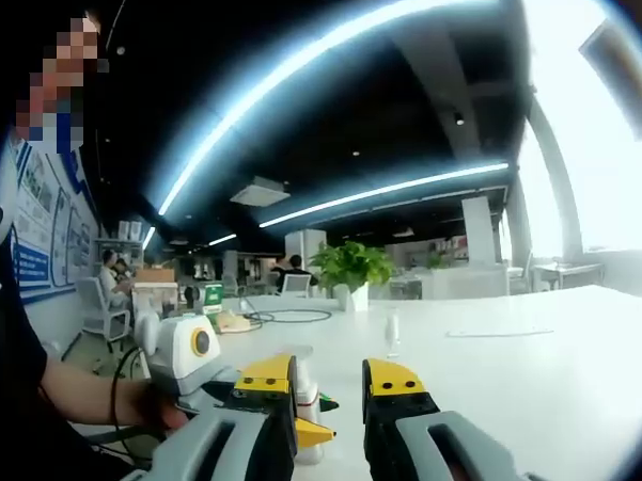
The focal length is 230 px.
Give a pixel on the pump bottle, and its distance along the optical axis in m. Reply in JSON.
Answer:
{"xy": [308, 400], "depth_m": 0.138}

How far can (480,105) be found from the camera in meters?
1.832

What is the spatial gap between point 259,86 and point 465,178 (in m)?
3.881

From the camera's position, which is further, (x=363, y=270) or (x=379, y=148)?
(x=379, y=148)

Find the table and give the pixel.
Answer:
[541,362]

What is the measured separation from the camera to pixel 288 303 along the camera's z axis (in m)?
1.381

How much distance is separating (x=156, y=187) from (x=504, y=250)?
7.418 metres

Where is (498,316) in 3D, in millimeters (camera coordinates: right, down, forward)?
(564, 237, 533)

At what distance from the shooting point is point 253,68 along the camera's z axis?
1614 millimetres

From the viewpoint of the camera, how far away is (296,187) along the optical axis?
160.45 inches

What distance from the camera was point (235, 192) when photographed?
405.6 centimetres

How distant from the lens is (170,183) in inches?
131.35

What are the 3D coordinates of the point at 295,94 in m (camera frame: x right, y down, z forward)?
(-0.296, -1.557, 2.046)

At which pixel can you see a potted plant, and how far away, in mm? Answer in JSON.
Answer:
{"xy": [351, 271], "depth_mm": 924}

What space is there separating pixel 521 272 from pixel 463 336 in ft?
8.276

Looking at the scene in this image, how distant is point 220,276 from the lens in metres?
5.356

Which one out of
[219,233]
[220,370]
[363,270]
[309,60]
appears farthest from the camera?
[219,233]

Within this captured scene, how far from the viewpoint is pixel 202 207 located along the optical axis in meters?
4.463

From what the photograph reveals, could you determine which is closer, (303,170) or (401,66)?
(401,66)

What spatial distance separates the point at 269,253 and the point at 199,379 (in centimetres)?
552.6
